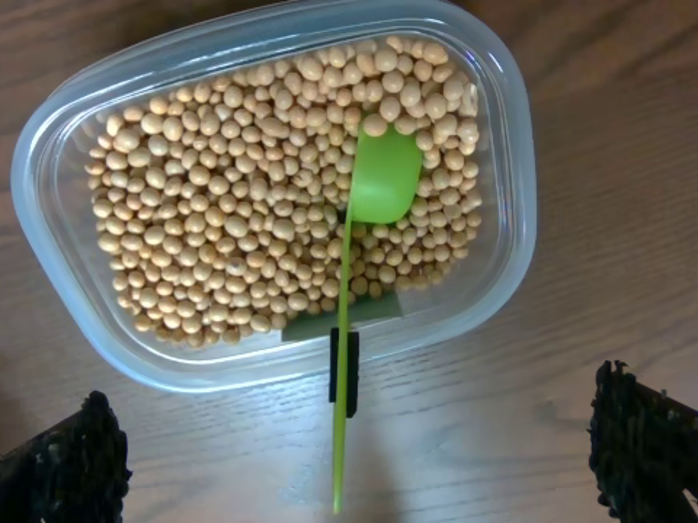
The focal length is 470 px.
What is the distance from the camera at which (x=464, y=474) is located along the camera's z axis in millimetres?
312

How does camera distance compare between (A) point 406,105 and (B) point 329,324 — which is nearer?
(A) point 406,105

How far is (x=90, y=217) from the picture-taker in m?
0.160

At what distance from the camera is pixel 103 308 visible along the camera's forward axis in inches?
6.51

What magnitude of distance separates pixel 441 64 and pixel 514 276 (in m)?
0.074

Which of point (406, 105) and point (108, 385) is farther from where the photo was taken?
point (108, 385)

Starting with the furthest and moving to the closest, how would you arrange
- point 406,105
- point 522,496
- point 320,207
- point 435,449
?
1. point 522,496
2. point 435,449
3. point 320,207
4. point 406,105

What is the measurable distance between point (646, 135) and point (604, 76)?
3.7cm

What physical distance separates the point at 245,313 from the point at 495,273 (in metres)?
0.093

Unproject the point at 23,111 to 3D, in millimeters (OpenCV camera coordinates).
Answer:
(-138, -64, 196)

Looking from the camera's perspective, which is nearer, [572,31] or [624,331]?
[572,31]

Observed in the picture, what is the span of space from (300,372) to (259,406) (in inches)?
4.42

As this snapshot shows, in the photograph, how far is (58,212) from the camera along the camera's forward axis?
15.0 centimetres

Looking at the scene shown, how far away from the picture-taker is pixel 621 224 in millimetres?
240

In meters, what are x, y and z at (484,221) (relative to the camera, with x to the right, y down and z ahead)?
(0.050, -0.015, 0.176)

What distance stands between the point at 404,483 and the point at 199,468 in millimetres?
133

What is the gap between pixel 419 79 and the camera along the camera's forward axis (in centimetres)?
14.8

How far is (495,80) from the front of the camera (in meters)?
0.139

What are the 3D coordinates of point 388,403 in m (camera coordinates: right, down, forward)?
(0.024, 0.084, 0.282)

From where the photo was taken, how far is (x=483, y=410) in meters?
0.288

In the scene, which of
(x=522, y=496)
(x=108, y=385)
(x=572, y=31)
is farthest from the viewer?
(x=522, y=496)

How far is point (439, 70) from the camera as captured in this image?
0.475ft

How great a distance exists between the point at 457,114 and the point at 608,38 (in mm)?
99
